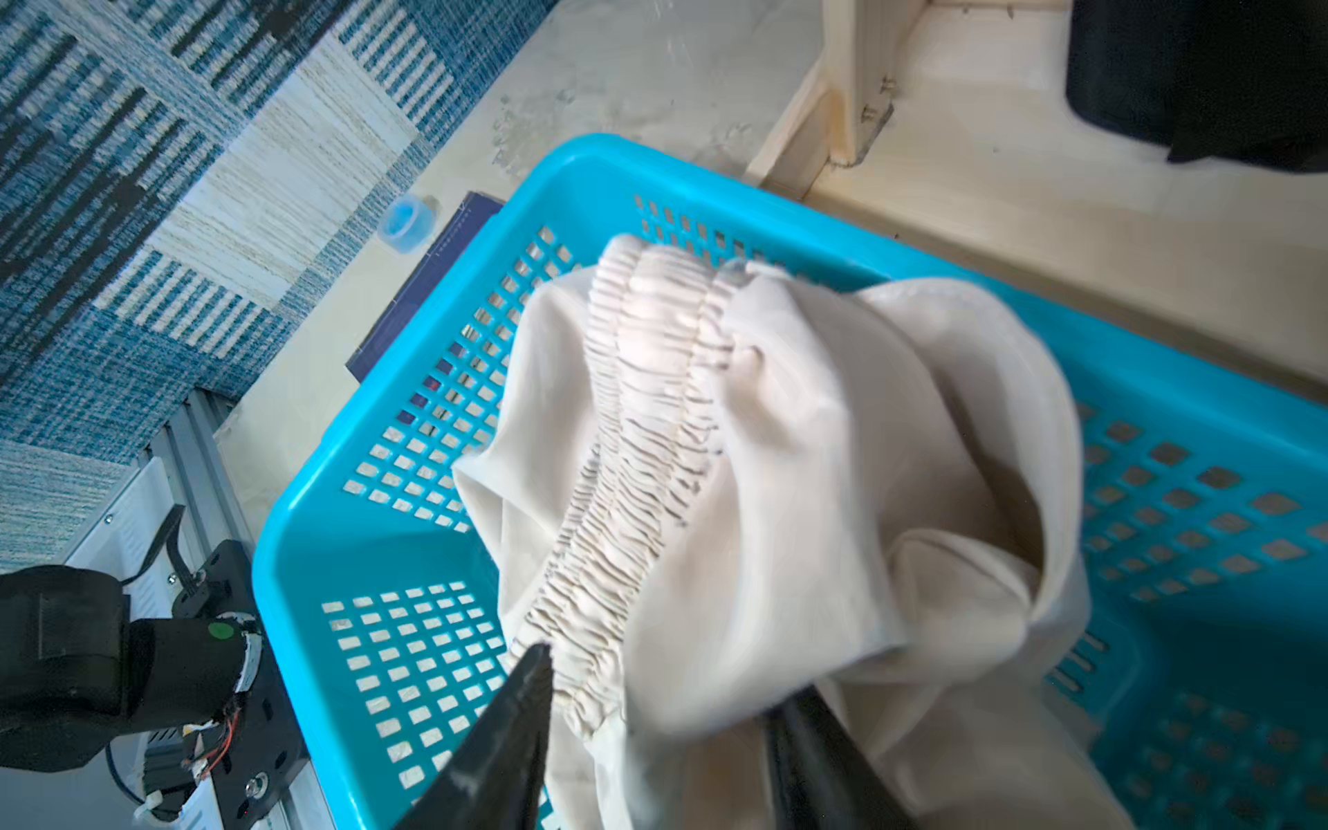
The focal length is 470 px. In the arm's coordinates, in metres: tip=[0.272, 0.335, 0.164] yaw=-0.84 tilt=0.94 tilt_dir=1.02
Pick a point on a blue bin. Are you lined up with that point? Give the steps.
Blue bin: pixel (1196, 678)
Where the gripper would land if lowered straight down: (770, 657)
Gap right in the picture ≈ 0.145 m
Gap up in the picture ≈ -0.003 m
Picture right, in the arm's axes = (cos(yaw), sin(yaw)) = (cos(-0.84), sin(-0.84)) = (0.667, -0.745)
Picture up, in the arm's axes = (-sin(yaw), cos(yaw)) = (0.745, 0.667)
Move = gap right · picture right + gap up · picture up = 0.145 · (0.667, -0.745) + (-0.003) · (0.745, 0.667) = (0.094, -0.110) m
Goal = tip + move = (0.272, 0.335) + (0.094, -0.110) = (0.366, 0.225) m
Length of the move = √(0.094² + (-0.110)²) = 0.145 m
Lined up (within 0.02 m)? 0.145 ≥ 0.02, so no
